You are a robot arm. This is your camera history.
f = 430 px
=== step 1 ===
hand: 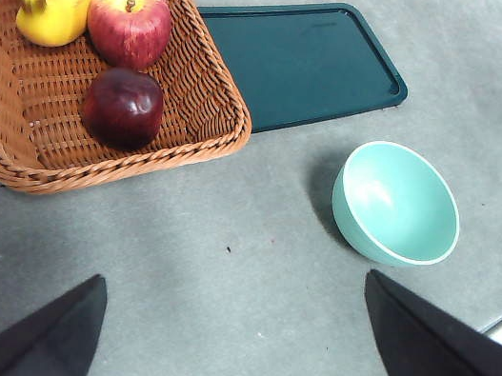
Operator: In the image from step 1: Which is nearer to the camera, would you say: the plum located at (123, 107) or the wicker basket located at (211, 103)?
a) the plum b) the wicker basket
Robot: a)
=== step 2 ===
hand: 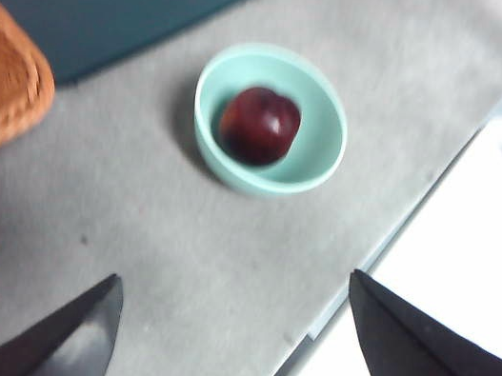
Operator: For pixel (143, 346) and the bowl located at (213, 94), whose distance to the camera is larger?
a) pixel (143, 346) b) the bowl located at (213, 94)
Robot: b)
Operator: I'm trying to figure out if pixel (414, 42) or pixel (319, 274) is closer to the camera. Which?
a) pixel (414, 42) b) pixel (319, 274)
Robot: b)
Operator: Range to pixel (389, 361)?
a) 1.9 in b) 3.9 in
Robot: b)
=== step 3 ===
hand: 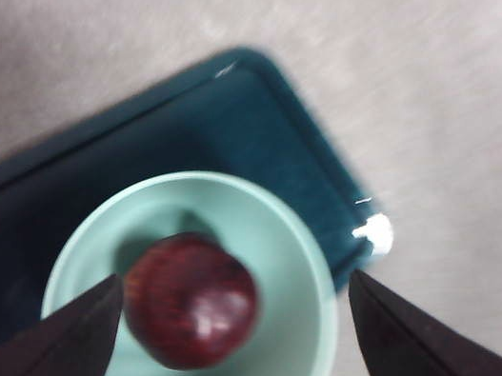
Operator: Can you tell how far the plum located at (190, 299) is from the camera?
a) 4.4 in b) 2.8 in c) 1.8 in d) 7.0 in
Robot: d)
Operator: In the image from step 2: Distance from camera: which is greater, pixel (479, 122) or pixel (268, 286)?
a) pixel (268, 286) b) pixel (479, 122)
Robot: b)
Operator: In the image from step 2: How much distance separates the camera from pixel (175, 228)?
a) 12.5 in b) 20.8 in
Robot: a)
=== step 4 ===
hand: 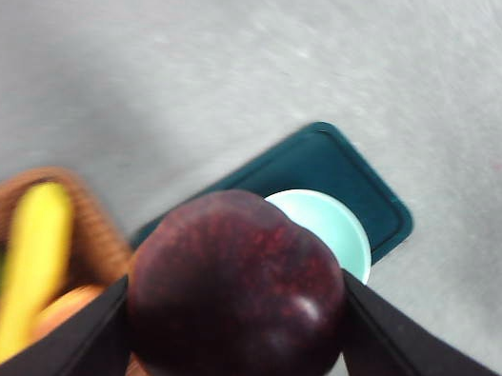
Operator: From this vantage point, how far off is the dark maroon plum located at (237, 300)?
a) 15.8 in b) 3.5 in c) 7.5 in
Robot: b)
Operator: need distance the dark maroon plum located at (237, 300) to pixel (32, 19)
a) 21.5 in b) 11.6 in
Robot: a)
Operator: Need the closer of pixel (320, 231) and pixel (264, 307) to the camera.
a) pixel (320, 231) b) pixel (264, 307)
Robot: b)
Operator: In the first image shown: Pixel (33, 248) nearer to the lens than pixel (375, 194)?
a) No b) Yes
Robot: b)
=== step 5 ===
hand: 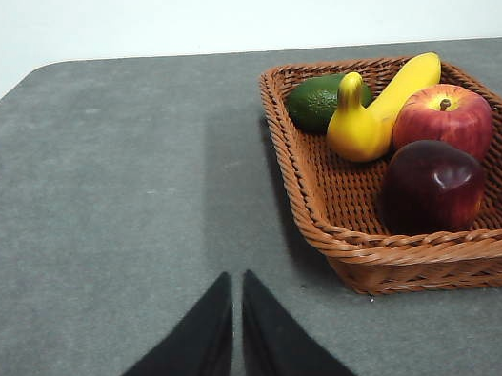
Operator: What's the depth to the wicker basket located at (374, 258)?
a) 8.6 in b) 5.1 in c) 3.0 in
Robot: a)
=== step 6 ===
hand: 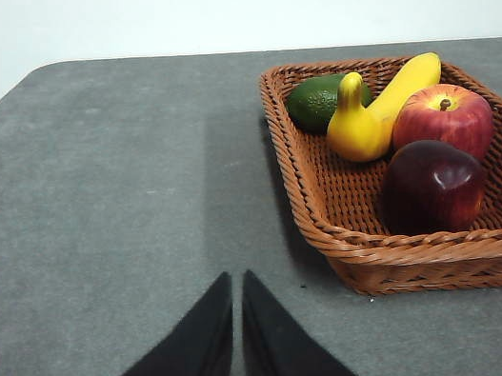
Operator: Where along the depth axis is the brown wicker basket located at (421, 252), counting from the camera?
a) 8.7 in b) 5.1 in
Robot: a)
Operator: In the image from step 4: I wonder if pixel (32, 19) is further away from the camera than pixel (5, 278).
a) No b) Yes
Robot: b)
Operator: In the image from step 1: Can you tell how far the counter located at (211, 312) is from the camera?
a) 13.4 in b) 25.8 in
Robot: a)
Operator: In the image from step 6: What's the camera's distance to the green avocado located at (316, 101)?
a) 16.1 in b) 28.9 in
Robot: a)
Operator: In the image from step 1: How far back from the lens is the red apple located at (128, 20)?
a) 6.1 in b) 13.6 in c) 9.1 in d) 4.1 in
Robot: b)
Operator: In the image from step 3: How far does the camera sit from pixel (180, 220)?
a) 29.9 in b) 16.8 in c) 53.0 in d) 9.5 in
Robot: d)
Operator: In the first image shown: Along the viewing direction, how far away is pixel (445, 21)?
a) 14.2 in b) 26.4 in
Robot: b)
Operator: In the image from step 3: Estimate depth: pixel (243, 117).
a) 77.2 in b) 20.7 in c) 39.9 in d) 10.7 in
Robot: d)
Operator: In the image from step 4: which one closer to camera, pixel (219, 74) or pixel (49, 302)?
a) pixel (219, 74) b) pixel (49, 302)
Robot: b)
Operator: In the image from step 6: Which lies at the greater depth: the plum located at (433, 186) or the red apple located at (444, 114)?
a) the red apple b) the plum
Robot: a)
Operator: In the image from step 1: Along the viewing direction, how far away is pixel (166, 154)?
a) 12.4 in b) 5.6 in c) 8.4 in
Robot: a)
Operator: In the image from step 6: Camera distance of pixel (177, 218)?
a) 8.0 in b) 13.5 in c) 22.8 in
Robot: b)
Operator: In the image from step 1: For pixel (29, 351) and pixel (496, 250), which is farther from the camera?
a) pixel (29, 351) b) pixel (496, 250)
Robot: b)
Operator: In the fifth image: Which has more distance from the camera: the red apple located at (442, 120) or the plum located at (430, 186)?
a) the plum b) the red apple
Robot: b)
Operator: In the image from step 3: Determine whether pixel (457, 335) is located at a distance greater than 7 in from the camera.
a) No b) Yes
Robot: a)
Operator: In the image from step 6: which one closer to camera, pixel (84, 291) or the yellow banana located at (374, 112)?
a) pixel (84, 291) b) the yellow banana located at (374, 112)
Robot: a)
